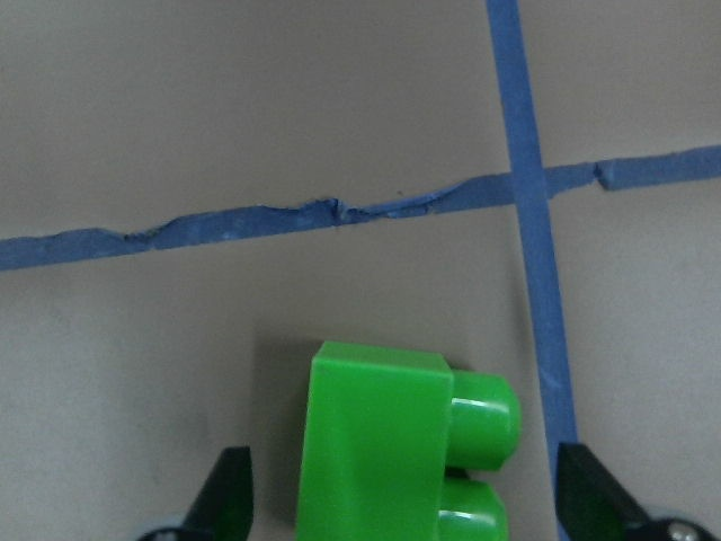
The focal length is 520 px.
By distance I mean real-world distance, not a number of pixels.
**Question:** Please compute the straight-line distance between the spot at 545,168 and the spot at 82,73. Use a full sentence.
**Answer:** A string stretched from the spot at 545,168 to the spot at 82,73 would measure 6.0 in.

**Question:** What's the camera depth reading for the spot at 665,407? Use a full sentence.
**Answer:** The estimated depth of the spot at 665,407 from the camera is 6.5 in.

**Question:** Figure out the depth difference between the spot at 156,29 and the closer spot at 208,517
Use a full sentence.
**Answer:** Behind the spot at 208,517, at a greater camera distance, sits the spot at 156,29, by 2.2 in.

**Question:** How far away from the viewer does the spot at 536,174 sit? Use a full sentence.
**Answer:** The estimated depth of the spot at 536,174 from the camera is 6.5 in.

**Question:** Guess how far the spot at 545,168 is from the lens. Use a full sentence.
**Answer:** Judging by eye, the spot at 545,168 is 6.5 in from the camera.

